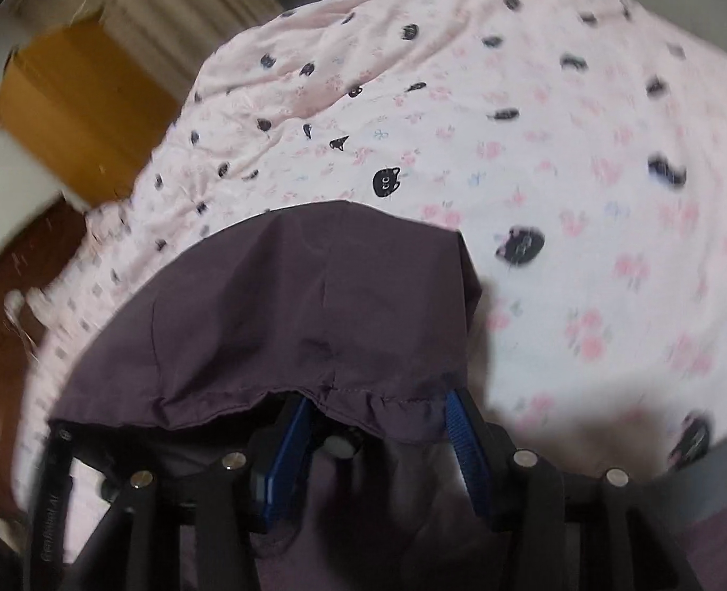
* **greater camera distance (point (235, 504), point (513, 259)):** Point (513, 259)
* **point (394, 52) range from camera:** 410 millimeters
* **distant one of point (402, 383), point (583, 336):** Point (583, 336)
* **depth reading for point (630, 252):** 158 millimeters
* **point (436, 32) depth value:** 375 millimeters
